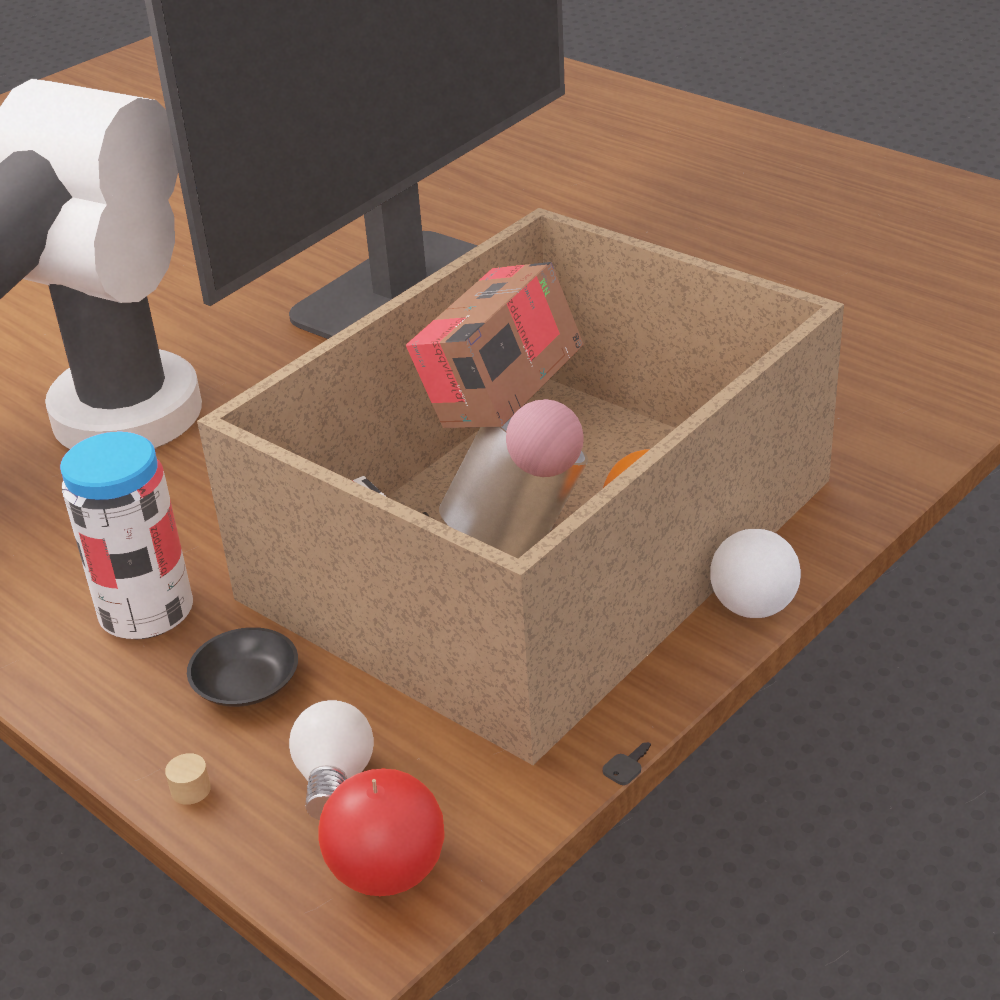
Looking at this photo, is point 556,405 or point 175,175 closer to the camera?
point 556,405

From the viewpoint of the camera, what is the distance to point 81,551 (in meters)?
1.170

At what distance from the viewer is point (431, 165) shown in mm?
1552

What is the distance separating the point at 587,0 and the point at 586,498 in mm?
3112

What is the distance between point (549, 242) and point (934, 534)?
1130 millimetres

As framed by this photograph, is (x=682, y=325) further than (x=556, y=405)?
Yes

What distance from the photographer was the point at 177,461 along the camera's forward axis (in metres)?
1.400

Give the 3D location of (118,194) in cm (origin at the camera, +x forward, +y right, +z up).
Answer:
(129.0, -31.2, 24.9)

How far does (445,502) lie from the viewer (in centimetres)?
123.2

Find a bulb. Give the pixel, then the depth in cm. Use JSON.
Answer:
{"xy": [329, 749], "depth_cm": 104.3}

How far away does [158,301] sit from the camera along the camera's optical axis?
1.632 meters

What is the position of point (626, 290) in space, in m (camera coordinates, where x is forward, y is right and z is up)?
(1.346, 0.108, 0.178)

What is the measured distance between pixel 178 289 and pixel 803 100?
89.00 inches

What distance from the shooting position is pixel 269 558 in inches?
46.25

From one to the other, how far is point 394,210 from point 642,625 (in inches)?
23.11

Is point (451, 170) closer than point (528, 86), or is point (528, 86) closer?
point (528, 86)

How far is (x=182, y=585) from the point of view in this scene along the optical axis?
47.55 inches

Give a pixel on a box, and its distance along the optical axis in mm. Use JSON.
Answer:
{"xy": [495, 346], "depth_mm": 1174}

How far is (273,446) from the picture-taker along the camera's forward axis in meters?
1.110
